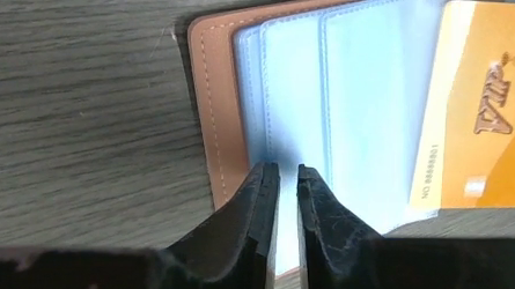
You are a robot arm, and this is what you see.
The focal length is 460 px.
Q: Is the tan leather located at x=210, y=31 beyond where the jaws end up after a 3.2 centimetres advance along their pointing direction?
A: no
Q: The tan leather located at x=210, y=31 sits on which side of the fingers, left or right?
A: left
